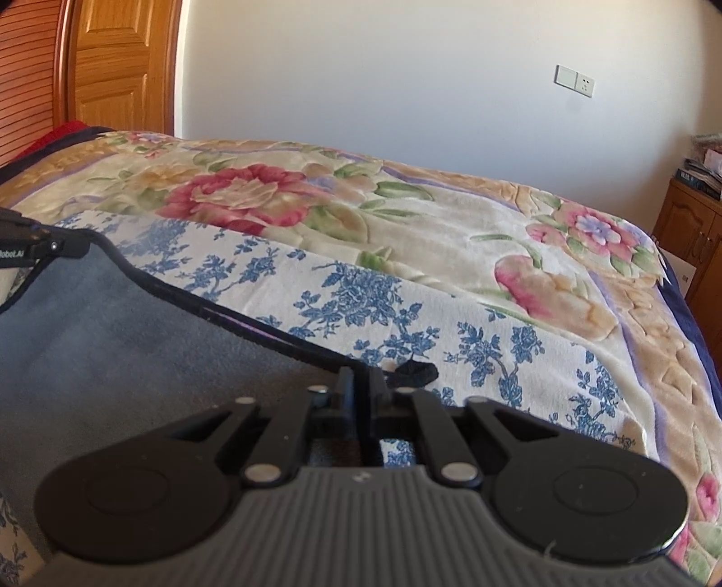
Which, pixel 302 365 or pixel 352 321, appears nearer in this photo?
pixel 302 365

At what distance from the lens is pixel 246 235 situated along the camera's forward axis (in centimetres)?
31.8

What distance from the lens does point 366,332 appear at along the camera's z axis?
239 millimetres

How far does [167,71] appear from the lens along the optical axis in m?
1.302

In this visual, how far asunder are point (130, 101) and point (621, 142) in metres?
2.334

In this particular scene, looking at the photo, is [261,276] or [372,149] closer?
[261,276]

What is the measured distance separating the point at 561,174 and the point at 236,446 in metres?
1.539

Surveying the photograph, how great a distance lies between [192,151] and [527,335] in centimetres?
79.1

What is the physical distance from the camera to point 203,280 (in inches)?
10.34

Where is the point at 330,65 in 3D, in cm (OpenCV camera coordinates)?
(-14.4, -103.2, 124.0)

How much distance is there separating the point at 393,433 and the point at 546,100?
4.853ft

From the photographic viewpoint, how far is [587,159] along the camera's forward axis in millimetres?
1109

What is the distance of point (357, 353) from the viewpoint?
0.218m

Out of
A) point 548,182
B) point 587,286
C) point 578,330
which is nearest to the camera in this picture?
point 578,330

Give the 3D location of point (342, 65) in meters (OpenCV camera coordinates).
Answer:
(-0.088, -1.019, 1.228)

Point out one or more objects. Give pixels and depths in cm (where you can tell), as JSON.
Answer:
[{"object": "wooden door", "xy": [113, 63]}, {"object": "towel", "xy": [136, 343], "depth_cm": 17.9}]

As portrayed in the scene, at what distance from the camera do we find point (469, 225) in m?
0.482

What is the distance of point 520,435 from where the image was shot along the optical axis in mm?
70
